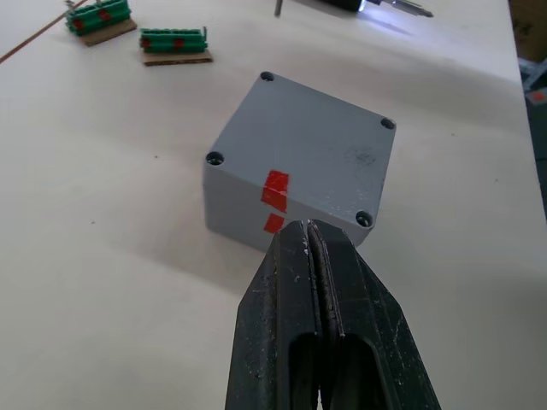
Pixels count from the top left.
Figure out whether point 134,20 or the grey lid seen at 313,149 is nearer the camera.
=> The grey lid seen at 313,149
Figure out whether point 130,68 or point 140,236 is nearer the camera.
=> Point 140,236
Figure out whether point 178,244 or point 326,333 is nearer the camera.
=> Point 326,333
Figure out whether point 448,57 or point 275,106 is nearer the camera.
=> Point 275,106
